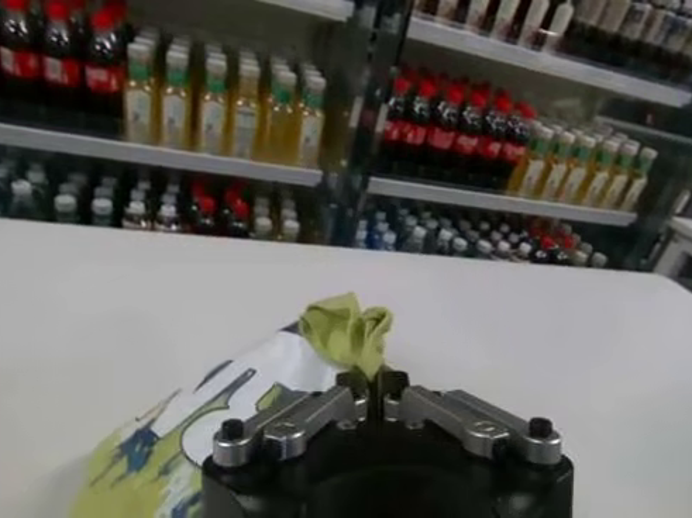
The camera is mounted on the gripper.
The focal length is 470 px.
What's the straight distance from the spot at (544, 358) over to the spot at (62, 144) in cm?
95.2
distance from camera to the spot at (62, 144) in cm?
92.5
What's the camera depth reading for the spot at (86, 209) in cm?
107.7
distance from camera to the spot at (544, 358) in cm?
51.8
